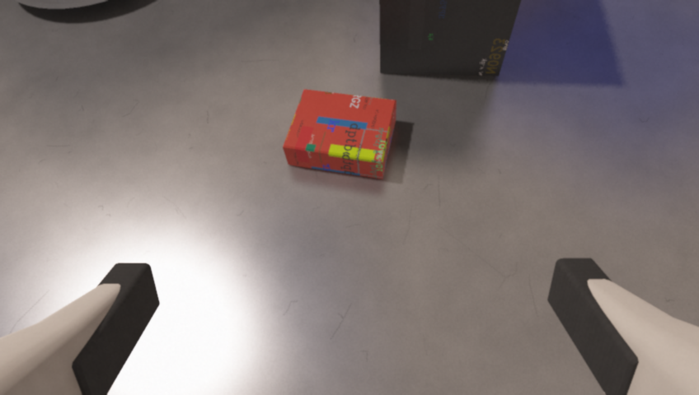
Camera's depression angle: 59°
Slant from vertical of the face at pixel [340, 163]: 0°
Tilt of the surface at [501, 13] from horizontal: 90°
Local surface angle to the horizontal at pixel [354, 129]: 0°
